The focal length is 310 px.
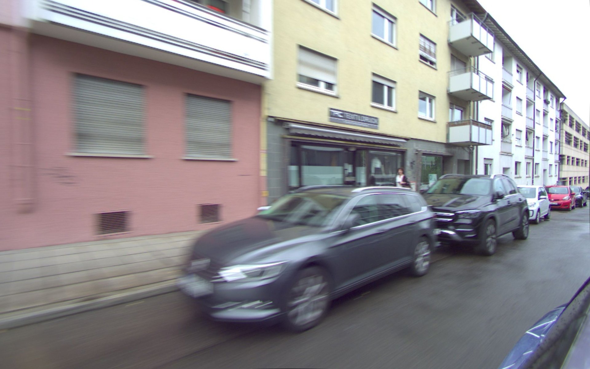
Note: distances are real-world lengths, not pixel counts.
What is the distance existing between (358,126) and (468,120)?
8.30 m

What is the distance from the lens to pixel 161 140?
693 cm

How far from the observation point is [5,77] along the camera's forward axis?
5208mm

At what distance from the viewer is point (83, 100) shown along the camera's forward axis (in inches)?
236

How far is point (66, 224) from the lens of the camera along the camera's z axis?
5774 millimetres

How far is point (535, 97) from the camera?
98.1 feet

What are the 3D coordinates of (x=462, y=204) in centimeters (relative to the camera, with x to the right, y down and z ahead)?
(364, 48, 650)

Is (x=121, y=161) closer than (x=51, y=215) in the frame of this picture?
No

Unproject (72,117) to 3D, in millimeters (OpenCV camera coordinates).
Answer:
(-4167, -1165, 5824)

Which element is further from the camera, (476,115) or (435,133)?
(476,115)

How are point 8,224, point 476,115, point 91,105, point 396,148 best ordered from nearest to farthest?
1. point 8,224
2. point 91,105
3. point 396,148
4. point 476,115

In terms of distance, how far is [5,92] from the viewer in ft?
17.1

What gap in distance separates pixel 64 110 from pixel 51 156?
0.87 meters

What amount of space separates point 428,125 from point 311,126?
8521 mm

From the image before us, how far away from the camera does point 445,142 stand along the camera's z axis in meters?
16.9

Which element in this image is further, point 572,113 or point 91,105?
point 572,113

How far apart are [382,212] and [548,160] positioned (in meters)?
41.6

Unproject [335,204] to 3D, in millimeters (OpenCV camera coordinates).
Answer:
(744, 378, 5171)

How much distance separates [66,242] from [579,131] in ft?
300

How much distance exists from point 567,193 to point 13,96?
24.8m

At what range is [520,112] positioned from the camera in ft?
87.8

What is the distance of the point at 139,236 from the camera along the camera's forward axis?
6614mm

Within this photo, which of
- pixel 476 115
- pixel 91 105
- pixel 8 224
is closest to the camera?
pixel 8 224
